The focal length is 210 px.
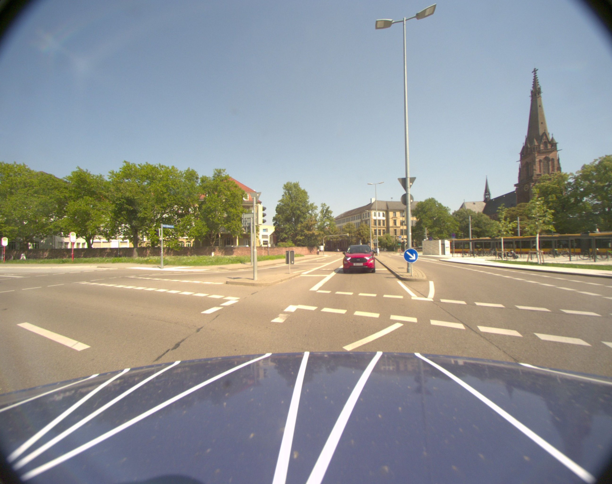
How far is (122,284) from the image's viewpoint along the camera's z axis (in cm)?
1025

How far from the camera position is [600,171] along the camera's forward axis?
4762cm

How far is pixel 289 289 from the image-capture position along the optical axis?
320 inches

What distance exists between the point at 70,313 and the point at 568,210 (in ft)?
259

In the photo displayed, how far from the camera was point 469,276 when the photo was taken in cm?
996

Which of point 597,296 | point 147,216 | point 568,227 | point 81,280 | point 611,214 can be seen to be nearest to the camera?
point 597,296

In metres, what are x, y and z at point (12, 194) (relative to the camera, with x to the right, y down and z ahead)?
(-52.57, -8.86, 38.33)

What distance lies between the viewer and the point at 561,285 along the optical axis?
7.85 meters

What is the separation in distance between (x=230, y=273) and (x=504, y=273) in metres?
16.4

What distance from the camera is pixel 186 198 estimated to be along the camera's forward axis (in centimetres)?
4238

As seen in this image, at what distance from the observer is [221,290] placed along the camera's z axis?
8049 millimetres

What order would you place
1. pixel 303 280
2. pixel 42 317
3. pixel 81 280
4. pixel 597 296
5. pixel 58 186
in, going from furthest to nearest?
pixel 58 186 → pixel 81 280 → pixel 303 280 → pixel 597 296 → pixel 42 317

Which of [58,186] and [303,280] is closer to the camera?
[303,280]

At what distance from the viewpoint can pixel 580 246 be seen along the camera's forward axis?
3104cm

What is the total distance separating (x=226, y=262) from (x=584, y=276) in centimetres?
2426

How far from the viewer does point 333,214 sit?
64.5 metres

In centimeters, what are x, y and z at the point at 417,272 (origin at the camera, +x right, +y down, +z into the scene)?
(547, 141, 1069)

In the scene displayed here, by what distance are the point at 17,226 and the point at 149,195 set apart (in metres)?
30.4

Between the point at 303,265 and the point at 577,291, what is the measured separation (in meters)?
17.8

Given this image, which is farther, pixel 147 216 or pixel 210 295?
pixel 147 216

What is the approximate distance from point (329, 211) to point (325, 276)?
55.4 meters

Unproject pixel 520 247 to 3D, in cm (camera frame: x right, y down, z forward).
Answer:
(3709, 45, 3736)

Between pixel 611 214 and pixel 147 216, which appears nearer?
pixel 147 216
